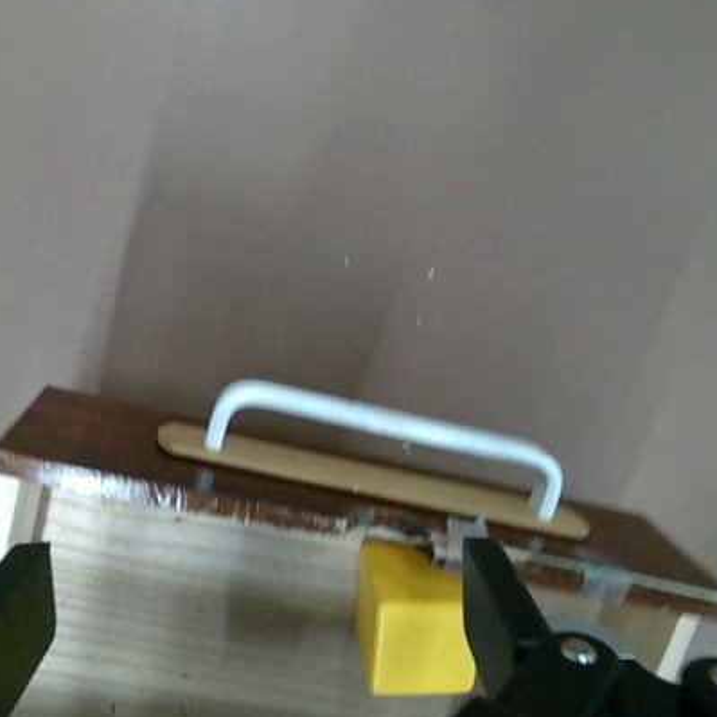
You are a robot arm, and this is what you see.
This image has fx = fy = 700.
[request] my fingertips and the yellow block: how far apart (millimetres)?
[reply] 181mm
